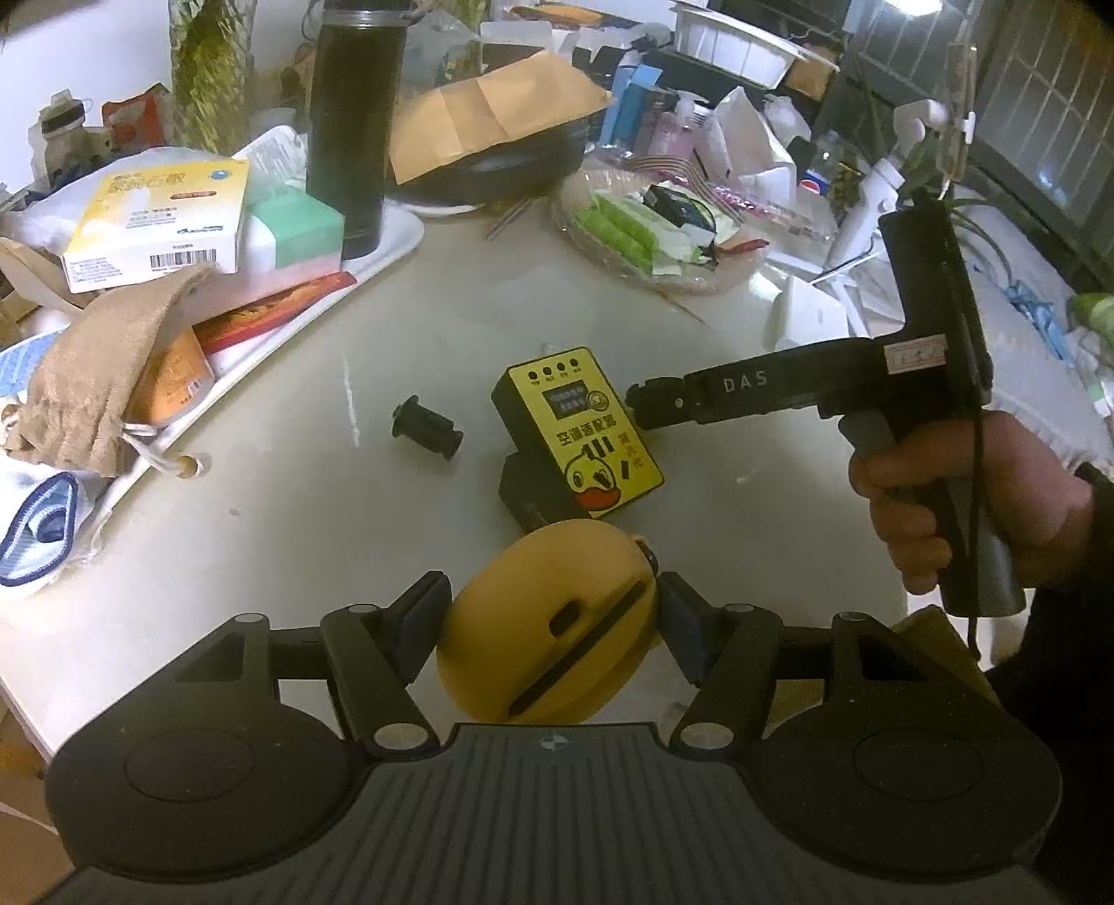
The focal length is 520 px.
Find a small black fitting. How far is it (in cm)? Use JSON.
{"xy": [416, 422], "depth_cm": 26.0}
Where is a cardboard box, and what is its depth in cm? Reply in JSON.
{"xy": [152, 221], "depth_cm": 19.9}
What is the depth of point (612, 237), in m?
0.43
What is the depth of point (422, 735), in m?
0.06
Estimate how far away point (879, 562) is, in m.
0.30
